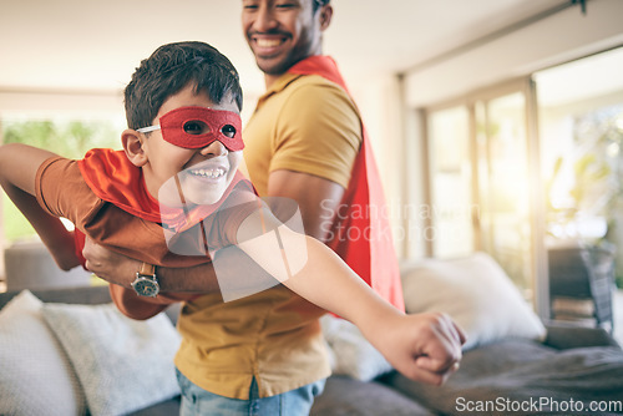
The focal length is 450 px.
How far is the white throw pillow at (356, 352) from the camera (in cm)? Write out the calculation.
Opposite edges: (321, 319), (376, 377)
Actual size ≈ 28.8 cm
Size in pixels = √((376 - 321)² + (377 - 319)²) = 80 px
Depth = focal length × actual size / size in pixels = 450 × 28.8 / 80 = 162.0 cm
